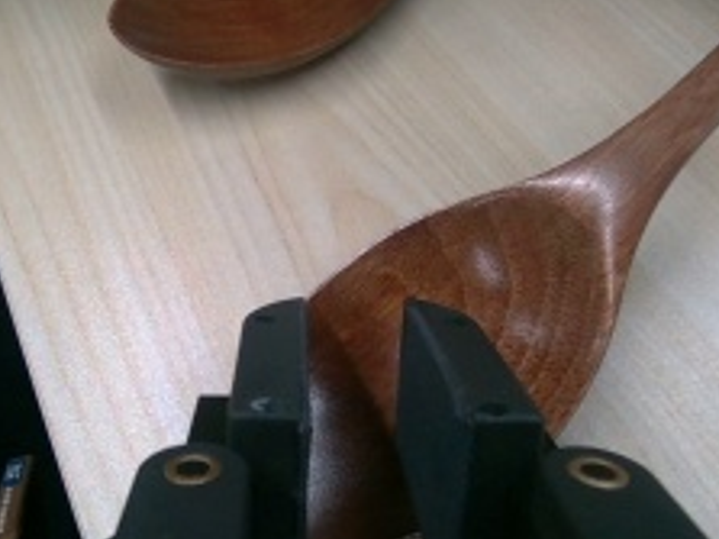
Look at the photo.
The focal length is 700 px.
1. Can you tell how far the point at <4, 405> is from the camera?
The camera sees the point at <4, 405> at a depth of 8 inches.
2. Can you tell how far the point at <178, 101> is from the camera?
The camera sees the point at <178, 101> at a depth of 6 inches.
3. Can you tell how far the spoon at pixel <501, 272> is from the camera?
The camera sees the spoon at pixel <501, 272> at a depth of 4 inches.
4. Can you tell how far the point at <272, 211> is from the camera?
The camera sees the point at <272, 211> at a depth of 5 inches.
5. Can you tell how far the point at <620, 37> is from the camera?
The camera sees the point at <620, 37> at a depth of 6 inches.
6. Can you tell how far the point at <62, 298> is from the camera?
The camera sees the point at <62, 298> at a depth of 5 inches.
7. Which lies at the greater depth: the point at <436, 411> or the point at <82, 292>?
Looking at the point at <436, 411> and the point at <82, 292>, the one further back is the point at <82, 292>.
8. Distance, the point at <4, 405> to the spoon at pixel <501, 272>?
The segment joining the point at <4, 405> and the spoon at pixel <501, 272> has a length of 7 inches.
